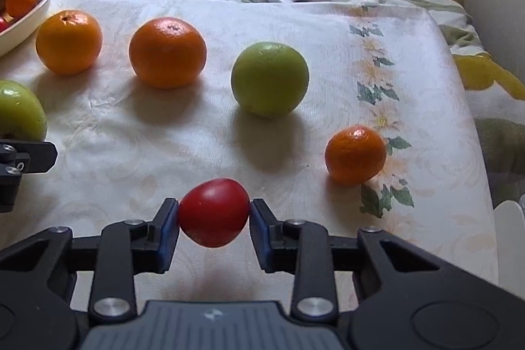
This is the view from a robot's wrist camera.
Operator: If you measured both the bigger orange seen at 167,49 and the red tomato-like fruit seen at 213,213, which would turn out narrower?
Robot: The red tomato-like fruit
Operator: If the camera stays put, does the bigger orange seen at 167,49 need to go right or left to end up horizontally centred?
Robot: Right
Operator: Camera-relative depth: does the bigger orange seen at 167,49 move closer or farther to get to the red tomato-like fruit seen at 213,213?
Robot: Closer
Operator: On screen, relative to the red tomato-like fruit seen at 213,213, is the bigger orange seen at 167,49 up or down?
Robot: Up
